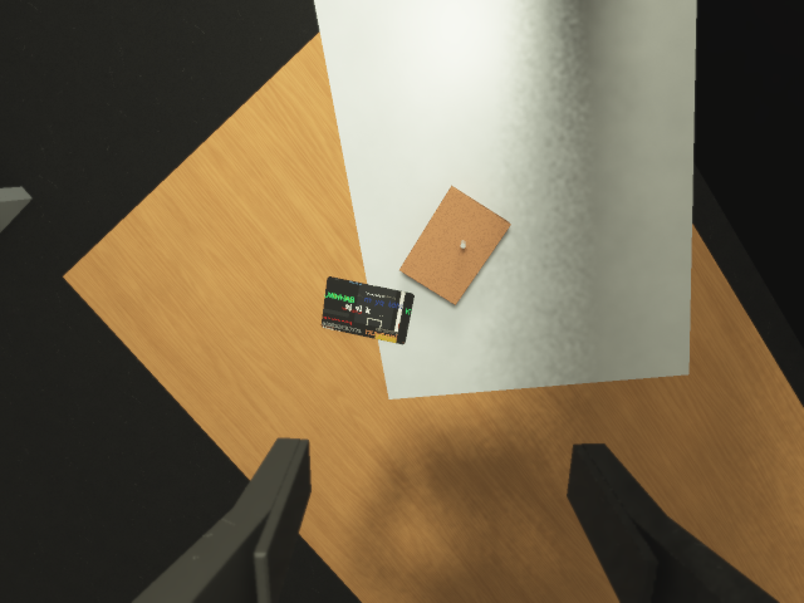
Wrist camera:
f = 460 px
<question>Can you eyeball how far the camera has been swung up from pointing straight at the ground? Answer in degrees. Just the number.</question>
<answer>19</answer>
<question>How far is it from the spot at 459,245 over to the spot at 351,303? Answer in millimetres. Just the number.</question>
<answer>121</answer>
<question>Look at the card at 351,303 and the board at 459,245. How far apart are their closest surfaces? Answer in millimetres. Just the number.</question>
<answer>18</answer>
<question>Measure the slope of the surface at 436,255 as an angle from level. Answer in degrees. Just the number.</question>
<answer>0</answer>
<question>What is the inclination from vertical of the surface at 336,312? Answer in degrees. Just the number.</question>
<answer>90</answer>
